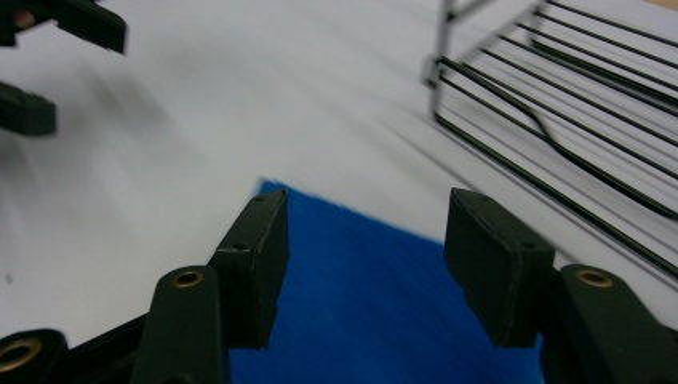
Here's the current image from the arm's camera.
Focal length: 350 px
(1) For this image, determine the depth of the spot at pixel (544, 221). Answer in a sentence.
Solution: The depth at the spot at pixel (544, 221) is 179 mm.
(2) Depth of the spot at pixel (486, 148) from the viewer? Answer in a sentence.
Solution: The estimated depth of the spot at pixel (486, 148) from the camera is 201 mm.
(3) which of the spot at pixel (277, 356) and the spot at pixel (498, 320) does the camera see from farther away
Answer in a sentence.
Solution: Ranking the spot at pixel (277, 356) and the spot at pixel (498, 320) by depth, the farther comes out as the spot at pixel (277, 356).
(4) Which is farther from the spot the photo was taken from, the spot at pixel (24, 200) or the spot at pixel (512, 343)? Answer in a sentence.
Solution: Seen from the camera, of the spot at pixel (24, 200) and the spot at pixel (512, 343) the further one is the spot at pixel (24, 200).
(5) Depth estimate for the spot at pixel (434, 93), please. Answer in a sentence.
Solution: Seen from the camera, the spot at pixel (434, 93) lies at a depth of 236 mm.
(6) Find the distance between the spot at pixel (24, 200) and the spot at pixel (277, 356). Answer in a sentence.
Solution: A straight line from the spot at pixel (24, 200) to the spot at pixel (277, 356) would be 198 mm long.
